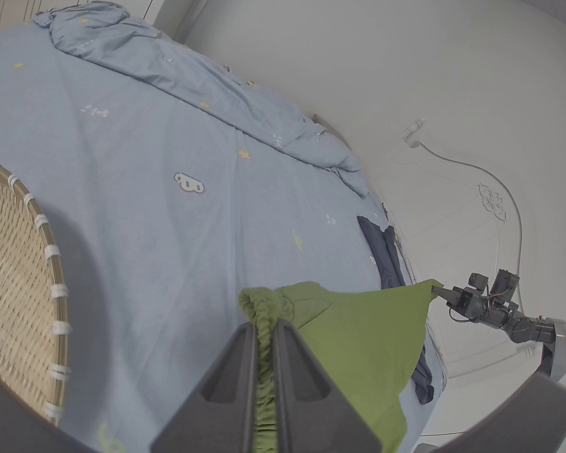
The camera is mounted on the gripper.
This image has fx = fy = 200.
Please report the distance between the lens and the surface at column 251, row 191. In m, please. 0.383
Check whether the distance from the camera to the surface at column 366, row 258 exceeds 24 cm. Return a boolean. true
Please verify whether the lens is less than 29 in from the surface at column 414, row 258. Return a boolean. false
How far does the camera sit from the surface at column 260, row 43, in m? 1.004
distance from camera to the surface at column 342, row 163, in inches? 33.2
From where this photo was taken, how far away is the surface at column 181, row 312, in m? 0.187
